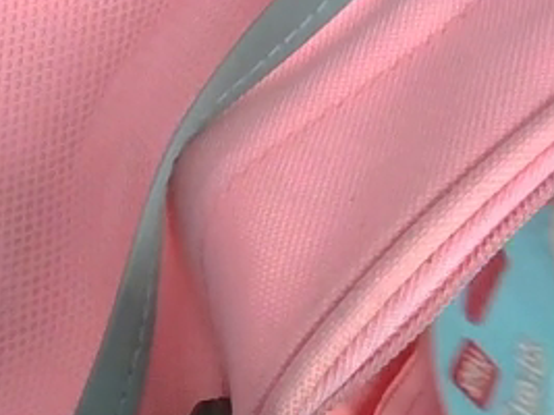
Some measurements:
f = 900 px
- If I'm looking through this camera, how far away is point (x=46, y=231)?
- 7.5 inches
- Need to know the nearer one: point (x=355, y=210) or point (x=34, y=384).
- Point (x=355, y=210)
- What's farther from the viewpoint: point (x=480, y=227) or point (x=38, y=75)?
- Point (x=38, y=75)
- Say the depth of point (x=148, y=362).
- 6.2 inches
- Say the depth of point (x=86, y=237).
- 7.4 inches
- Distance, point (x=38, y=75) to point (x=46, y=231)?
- 1.3 inches
